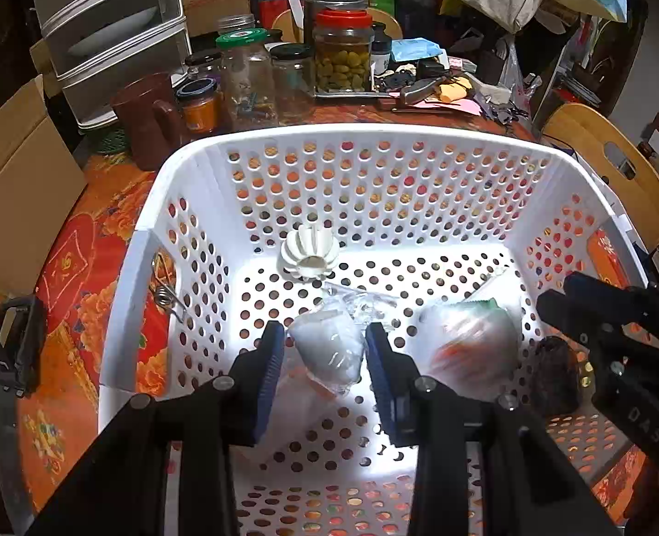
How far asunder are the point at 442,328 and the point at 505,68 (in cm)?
75.4

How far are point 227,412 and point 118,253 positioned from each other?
0.272 meters

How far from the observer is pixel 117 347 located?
0.271 ft

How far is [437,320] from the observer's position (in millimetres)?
187

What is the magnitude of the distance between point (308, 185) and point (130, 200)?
25.7 cm

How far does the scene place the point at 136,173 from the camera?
1.016 feet

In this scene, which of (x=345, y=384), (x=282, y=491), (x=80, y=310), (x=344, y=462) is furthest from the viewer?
(x=80, y=310)

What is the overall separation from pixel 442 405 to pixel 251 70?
340 mm

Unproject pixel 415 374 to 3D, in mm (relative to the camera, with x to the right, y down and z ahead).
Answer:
(28, 35, 87)

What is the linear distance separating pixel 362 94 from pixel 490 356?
1.294 feet

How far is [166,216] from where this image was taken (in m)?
0.124

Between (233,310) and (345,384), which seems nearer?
(345,384)

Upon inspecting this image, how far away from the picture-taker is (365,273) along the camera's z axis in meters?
0.230

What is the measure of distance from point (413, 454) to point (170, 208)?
21.5 centimetres

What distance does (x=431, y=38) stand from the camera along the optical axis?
2.296 feet

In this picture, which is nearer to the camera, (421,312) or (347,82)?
(421,312)

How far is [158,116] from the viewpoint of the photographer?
0.251 metres

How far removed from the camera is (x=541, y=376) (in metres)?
0.163

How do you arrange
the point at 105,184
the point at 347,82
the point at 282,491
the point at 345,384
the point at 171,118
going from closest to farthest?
the point at 345,384 → the point at 282,491 → the point at 171,118 → the point at 105,184 → the point at 347,82

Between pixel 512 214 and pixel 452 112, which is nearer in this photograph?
pixel 512 214

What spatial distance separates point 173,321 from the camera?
126 mm

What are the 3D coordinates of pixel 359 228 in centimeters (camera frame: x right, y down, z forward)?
(2.3, -3.0, 21.9)

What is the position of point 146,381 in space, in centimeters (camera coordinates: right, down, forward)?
(-14.9, 9.6, 18.6)
